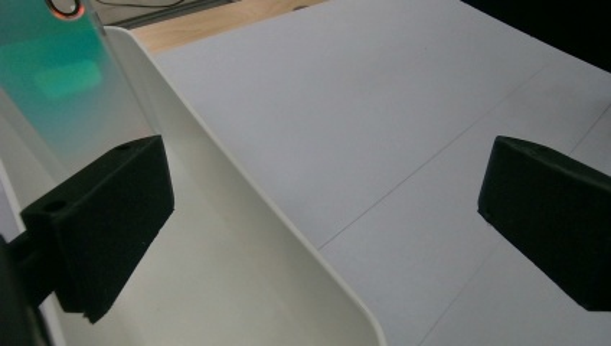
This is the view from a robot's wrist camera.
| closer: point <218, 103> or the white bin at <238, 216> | the white bin at <238, 216> |
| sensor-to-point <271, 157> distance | 0.29 meters |
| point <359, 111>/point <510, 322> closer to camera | point <510, 322> |
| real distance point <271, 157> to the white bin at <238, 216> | 0.10 meters |
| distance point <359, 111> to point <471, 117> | 0.13 meters |
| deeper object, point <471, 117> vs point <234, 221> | point <471, 117> |
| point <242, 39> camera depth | 0.41 meters |
